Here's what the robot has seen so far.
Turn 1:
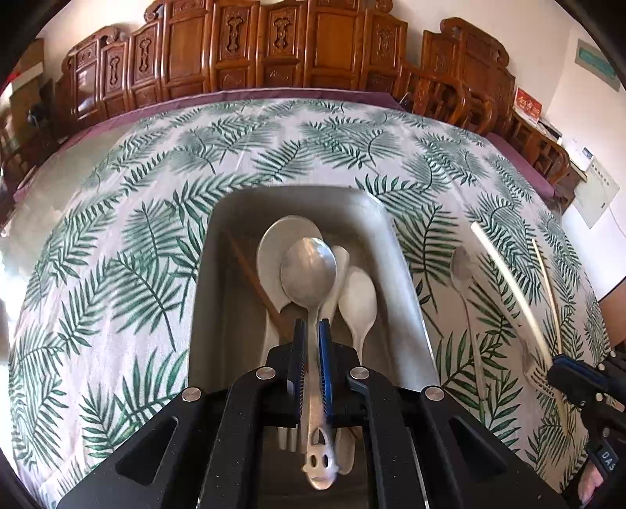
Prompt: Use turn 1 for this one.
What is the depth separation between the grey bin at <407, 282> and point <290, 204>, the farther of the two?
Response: That's about 4.3 centimeters.

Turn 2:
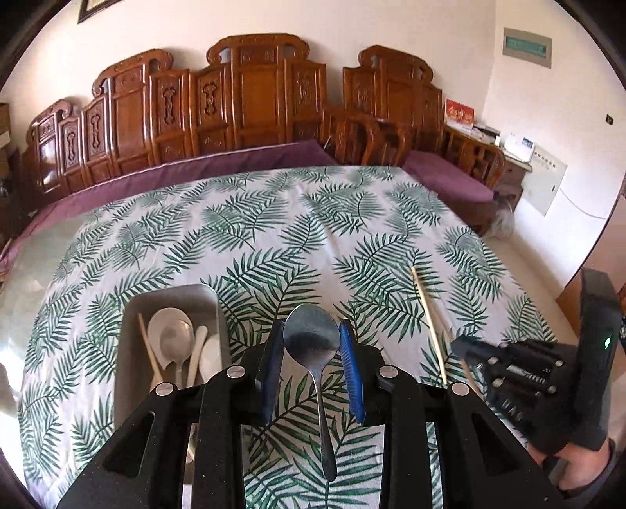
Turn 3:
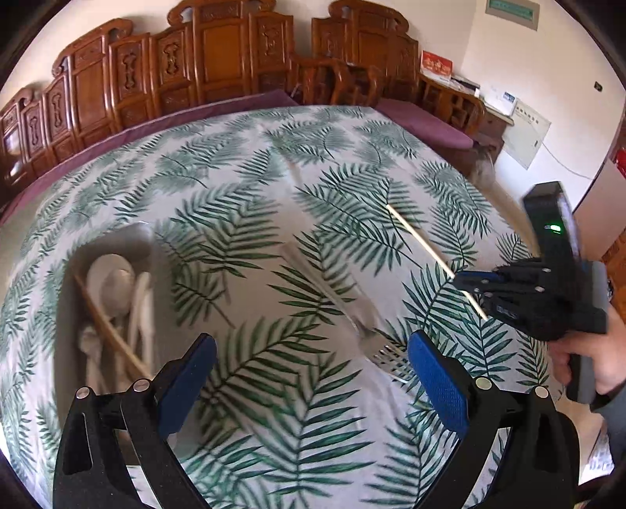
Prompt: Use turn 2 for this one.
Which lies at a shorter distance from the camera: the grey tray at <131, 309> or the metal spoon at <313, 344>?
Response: The metal spoon is in front.

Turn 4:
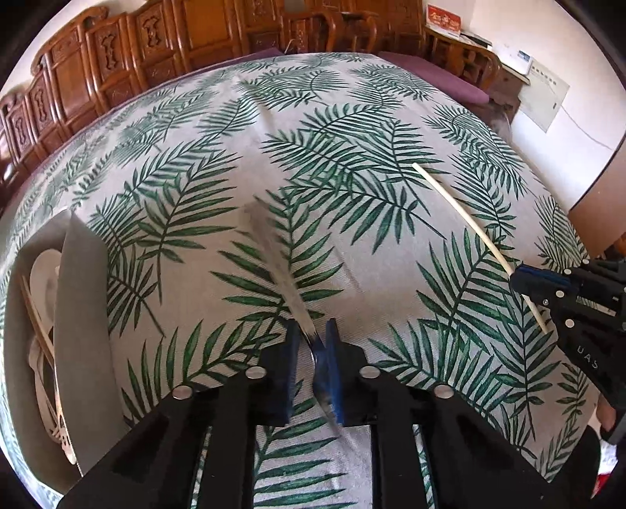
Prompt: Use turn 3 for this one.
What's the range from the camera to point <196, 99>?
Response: Roughly 83.8 centimeters.

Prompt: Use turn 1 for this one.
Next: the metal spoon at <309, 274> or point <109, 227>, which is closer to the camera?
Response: Going with the metal spoon at <309, 274>.

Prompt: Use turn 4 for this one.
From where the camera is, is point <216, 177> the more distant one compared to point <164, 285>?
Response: yes

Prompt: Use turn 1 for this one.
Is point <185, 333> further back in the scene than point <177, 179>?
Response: no

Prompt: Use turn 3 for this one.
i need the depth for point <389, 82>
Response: About 105.9 centimeters.

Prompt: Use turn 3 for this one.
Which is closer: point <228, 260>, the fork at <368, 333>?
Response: The nearer one is the fork at <368, 333>.

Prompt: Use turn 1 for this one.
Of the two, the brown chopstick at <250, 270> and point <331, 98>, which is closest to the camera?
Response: The brown chopstick at <250, 270> is in front.

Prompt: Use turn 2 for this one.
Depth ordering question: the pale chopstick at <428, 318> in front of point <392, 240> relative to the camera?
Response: yes

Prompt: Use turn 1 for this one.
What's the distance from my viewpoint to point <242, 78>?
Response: 82.9 centimeters.

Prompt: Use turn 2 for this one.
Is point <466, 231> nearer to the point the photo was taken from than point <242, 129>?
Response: yes

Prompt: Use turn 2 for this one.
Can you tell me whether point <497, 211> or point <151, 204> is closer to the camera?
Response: That would be point <151, 204>.

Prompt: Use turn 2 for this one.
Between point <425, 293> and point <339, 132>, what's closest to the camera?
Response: Point <425, 293>, it seems.

